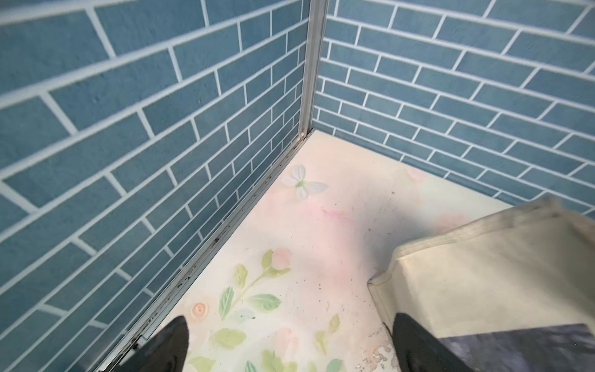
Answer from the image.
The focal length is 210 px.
The estimated depth of point column 437, row 22 from the camera is 39.7 cm.
The segment joining point column 359, row 312 and point column 112, row 26 has a length of 46.7 cm.
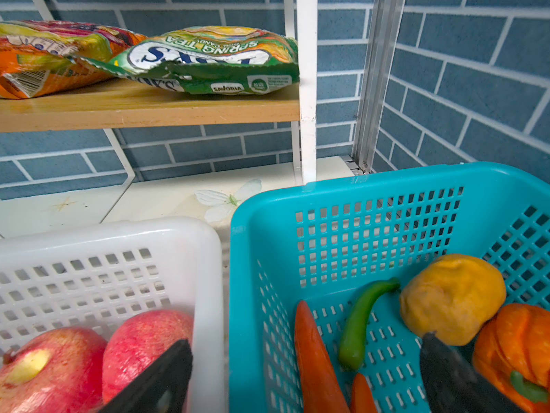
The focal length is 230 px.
The estimated depth of point column 188, row 373 from the camera is 9.3 cm.
The segment joining point column 468, row 381 and point column 278, row 198 has a length of 14.5 cm.
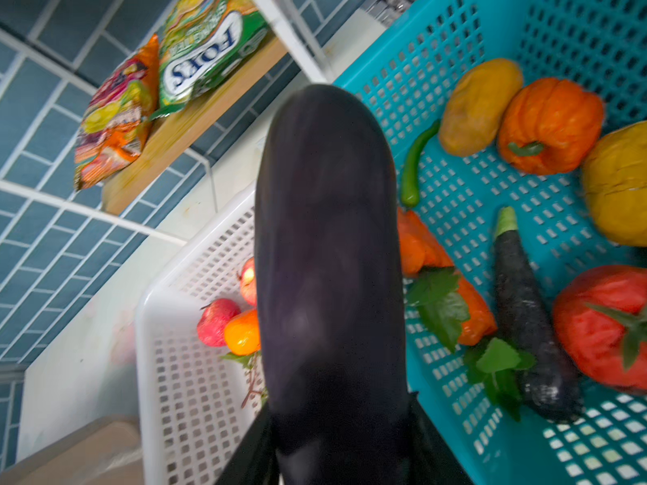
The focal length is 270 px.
The estimated depth of point column 507, row 317 from the camera is 20.9 cm.
The segment joining point column 102, row 462 and point column 639, row 384 has a length of 48.8 cm.
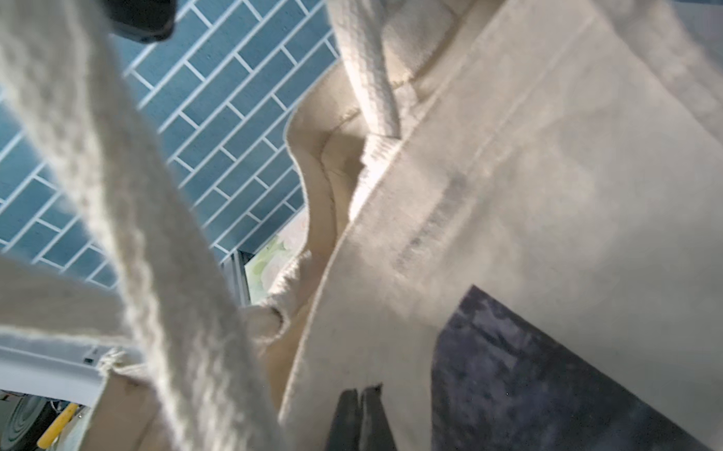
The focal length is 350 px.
The estimated depth of point column 660, row 150 from the camera is 10.8 cm.
The segment joining point column 232, row 69 and point column 660, row 150 has a length of 58.3 cm.
